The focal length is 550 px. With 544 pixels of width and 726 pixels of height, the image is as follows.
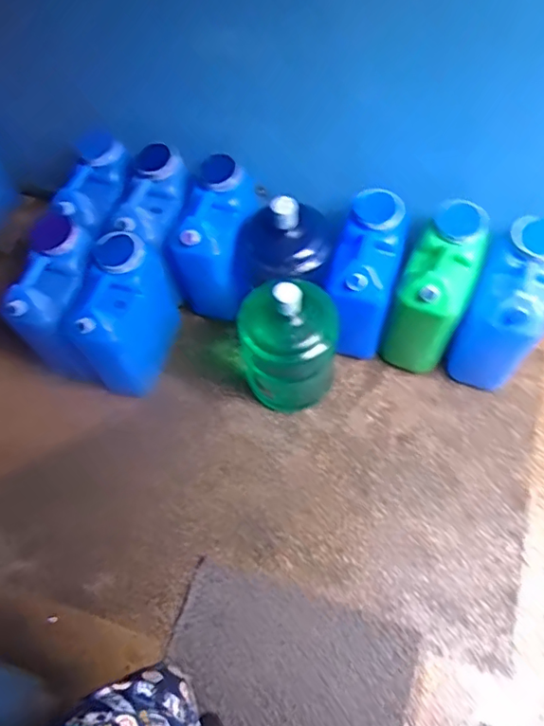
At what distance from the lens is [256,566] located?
149.6 centimetres

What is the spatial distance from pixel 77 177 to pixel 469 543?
1528 mm

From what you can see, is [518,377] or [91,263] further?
[518,377]

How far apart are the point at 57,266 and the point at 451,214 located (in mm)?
1081

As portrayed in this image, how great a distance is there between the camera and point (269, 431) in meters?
1.648

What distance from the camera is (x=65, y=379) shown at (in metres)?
1.706

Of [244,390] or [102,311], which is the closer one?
[102,311]

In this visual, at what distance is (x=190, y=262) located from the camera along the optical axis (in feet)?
5.426

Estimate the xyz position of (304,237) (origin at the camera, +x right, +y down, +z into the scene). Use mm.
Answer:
(89, -342, 1504)

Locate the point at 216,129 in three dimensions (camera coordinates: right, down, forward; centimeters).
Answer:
(-15.9, -67.2, 158.9)

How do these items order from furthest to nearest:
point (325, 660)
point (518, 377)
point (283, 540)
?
point (518, 377) → point (283, 540) → point (325, 660)

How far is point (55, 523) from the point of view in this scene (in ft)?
5.206

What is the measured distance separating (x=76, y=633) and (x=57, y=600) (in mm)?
99

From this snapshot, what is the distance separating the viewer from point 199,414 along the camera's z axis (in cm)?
168.6

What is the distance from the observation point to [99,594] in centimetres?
148.4

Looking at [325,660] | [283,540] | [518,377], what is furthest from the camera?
[518,377]

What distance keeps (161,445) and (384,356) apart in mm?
724

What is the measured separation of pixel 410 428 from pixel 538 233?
646 mm

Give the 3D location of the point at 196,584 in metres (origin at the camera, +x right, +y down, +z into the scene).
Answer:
(-0.202, 0.592, 1.479)

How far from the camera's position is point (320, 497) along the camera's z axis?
5.114 ft

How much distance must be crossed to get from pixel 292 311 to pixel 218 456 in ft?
1.723

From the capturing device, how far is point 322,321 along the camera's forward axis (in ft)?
4.526

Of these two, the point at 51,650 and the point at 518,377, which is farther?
the point at 518,377
